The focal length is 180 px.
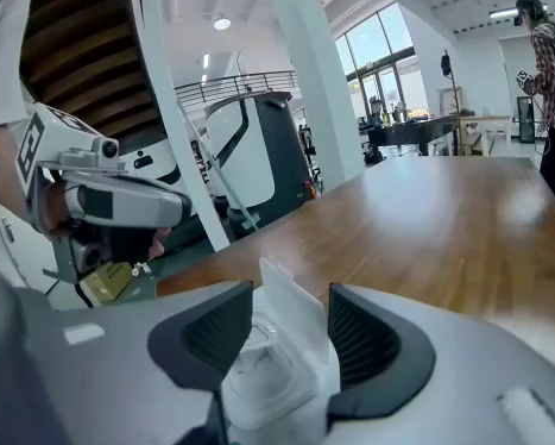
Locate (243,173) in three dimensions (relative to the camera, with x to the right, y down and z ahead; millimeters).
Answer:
(-251, -350, 1244)

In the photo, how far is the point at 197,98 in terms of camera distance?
5.106 metres

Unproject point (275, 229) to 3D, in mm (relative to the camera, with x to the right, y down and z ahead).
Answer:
(-6, 16, 443)

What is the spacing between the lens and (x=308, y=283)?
255 millimetres

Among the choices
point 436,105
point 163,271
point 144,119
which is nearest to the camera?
point 163,271

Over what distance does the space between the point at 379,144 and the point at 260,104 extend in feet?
3.230

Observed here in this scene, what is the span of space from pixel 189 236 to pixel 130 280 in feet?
2.110

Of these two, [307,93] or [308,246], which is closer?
[308,246]

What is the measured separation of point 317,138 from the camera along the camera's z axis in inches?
41.60

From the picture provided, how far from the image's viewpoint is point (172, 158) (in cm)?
144.6

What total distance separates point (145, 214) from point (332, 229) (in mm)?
329

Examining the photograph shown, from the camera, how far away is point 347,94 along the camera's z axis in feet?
2.852

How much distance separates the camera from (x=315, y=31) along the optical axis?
2.207 feet

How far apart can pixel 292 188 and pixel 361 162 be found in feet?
1.803

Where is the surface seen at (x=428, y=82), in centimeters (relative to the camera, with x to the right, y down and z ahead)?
(410.1, -366.0, 299.1)

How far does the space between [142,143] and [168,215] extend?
165.8 cm

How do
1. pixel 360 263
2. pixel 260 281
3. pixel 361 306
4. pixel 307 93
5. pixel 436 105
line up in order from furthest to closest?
pixel 436 105
pixel 307 93
pixel 260 281
pixel 360 263
pixel 361 306

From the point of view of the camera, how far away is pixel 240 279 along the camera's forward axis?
0.309m

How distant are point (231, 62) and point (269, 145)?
6.725 meters

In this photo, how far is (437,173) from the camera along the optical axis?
41.4cm

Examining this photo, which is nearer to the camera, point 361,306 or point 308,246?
point 361,306

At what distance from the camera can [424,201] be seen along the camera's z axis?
324 millimetres

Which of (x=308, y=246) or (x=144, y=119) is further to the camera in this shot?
(x=144, y=119)
